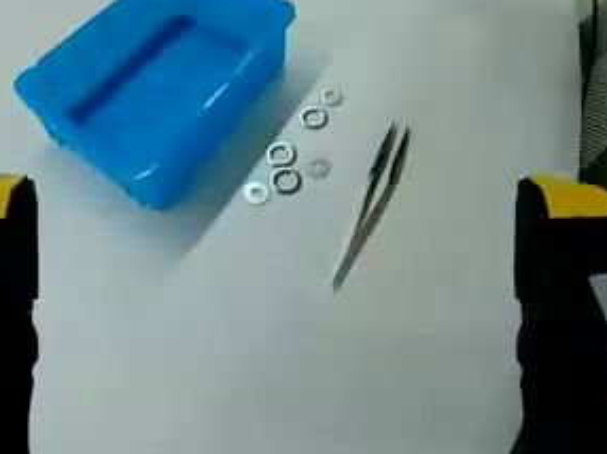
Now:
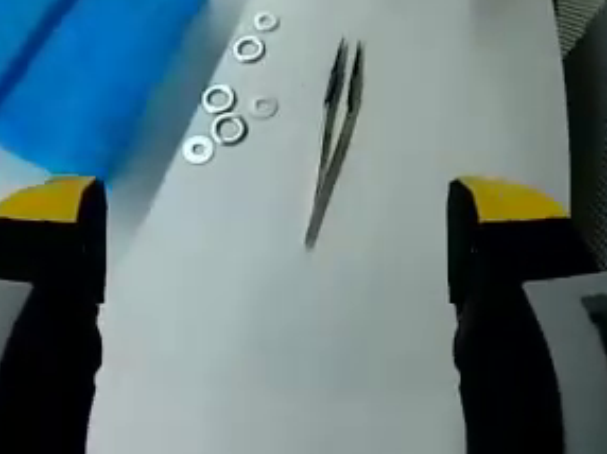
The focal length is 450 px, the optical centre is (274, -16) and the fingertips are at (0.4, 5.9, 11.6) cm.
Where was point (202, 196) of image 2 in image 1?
[251, 235]
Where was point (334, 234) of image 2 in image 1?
[359, 283]
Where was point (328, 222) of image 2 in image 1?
[355, 271]
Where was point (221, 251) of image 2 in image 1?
[259, 282]
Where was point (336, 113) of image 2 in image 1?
[378, 182]
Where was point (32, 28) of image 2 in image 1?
[123, 61]
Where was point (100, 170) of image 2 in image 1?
[164, 196]
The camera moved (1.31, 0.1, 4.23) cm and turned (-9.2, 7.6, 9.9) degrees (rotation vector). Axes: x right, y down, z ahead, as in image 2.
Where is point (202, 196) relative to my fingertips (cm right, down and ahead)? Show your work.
In image 1: (251, 235)
Lens distortion: too large to triangulate
Depth by eye: about 20.1 cm
Right of the camera: about -3.5 cm
Down from the camera: about 10.4 cm
Offset = (right, down, depth) - fingertips = (-3.5, 10.4, 20.1) - (0.4, 5.9, 11.6) = (-3.9, 4.5, 8.5) cm
Between the fingers? no
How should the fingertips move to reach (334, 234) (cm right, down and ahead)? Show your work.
In image 1: (359, 283)
Lens distortion: too large to triangulate
Depth by eye: about 18.3 cm
Right of the camera: about 2.8 cm
Down from the camera: about 11.5 cm
Offset = (right, down, depth) - fingertips = (2.8, 11.5, 18.3) - (0.4, 5.9, 11.6) = (2.4, 5.6, 6.7) cm
Between the fingers? no
